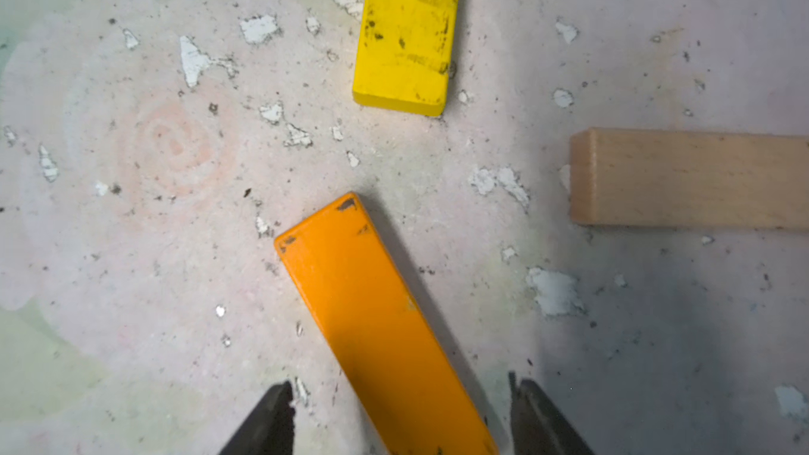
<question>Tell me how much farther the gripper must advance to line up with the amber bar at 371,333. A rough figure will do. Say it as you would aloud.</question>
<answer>One inch.</answer>
